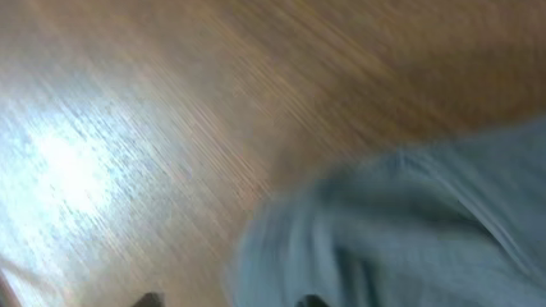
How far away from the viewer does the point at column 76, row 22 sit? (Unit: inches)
11.8 in.

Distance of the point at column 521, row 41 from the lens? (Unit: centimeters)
20.4 cm.

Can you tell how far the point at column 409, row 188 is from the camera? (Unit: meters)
0.216 m.

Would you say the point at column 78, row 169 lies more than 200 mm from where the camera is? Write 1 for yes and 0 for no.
1

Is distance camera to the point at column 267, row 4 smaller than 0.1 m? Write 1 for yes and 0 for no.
0

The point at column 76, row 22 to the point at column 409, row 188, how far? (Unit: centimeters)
25.9 cm.

